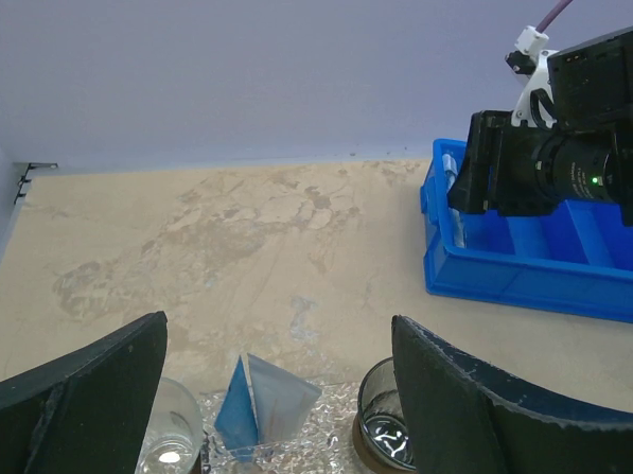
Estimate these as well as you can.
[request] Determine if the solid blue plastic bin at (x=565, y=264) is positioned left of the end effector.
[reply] no
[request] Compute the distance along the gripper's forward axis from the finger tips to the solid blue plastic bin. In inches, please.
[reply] ~7.7 in
